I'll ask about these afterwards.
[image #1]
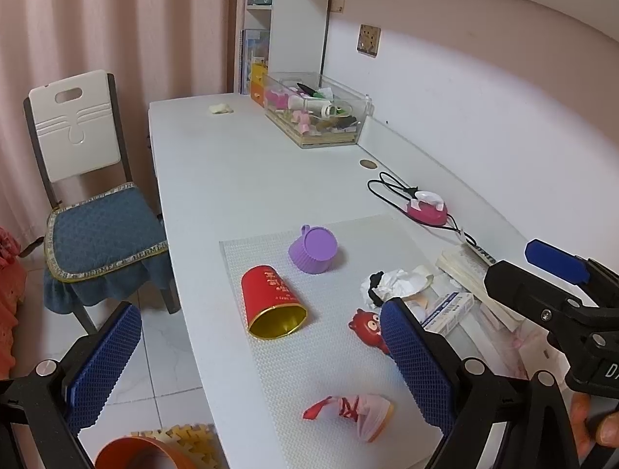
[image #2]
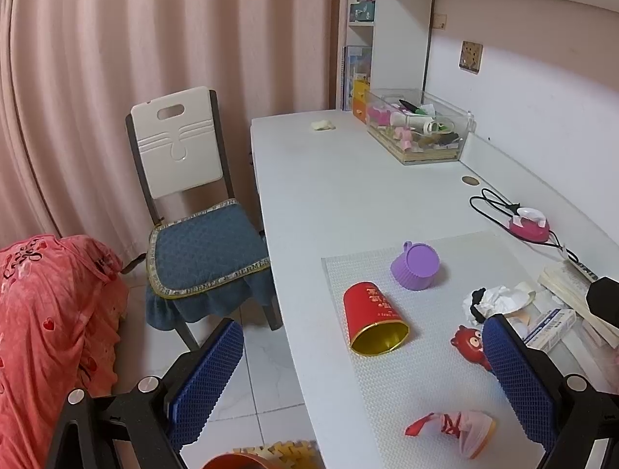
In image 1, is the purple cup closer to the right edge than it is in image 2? No.
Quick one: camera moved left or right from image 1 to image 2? Left.
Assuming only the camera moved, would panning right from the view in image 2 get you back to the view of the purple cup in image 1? Yes.
